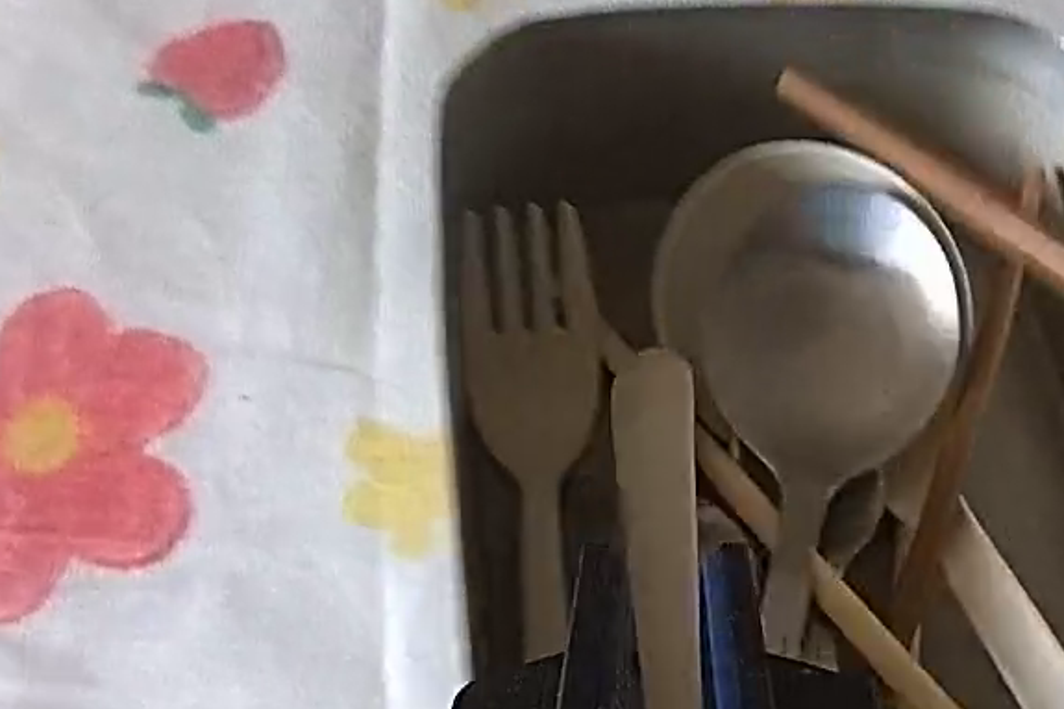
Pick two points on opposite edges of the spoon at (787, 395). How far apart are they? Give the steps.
Actual span ≈ 3.7 cm
Edges: (700, 345), (892, 456)
Span in pixels = √((892 - 700)² + (456 - 345)²) = 222 px
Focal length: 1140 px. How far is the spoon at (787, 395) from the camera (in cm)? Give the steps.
Distance from the camera = focal length · actual span / span in pixels = 1140 · 3.7 / 222 = 19.0 cm
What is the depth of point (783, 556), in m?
0.17
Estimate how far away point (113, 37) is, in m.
0.26
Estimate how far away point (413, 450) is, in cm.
20.3
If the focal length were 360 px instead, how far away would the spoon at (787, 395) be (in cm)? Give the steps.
Distance from the camera = focal length · actual span / span in pixels = 360 · 3.7 / 222 = 6.0 cm
